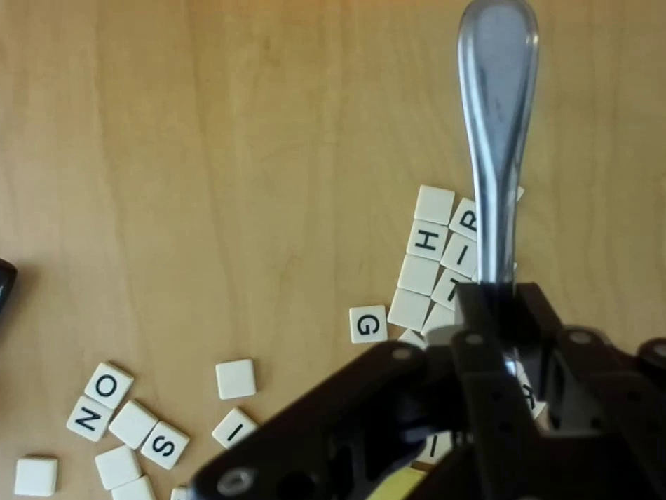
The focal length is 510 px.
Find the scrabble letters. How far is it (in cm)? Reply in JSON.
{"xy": [418, 273], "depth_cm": 27.2}
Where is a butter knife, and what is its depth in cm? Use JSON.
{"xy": [499, 105], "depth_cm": 14.7}
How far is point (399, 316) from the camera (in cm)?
27.2
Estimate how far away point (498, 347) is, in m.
0.13
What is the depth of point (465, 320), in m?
0.15
